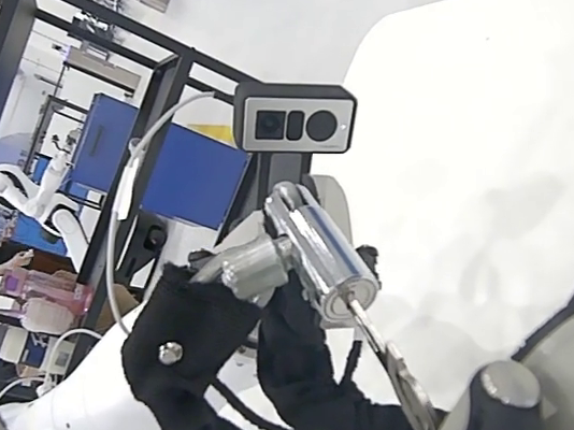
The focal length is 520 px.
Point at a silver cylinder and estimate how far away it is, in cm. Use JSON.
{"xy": [330, 270], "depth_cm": 14.8}
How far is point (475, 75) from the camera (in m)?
0.471
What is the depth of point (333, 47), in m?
2.295
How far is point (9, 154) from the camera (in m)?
4.414
